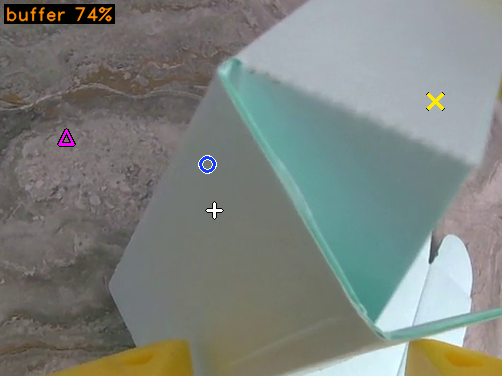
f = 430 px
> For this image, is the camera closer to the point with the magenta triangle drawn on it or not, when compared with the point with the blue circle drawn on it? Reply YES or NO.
NO
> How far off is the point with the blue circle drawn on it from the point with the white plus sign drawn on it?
0.9 cm
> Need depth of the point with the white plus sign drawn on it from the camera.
7.5 cm
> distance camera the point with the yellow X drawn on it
6.1 cm
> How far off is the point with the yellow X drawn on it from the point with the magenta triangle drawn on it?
14.5 cm
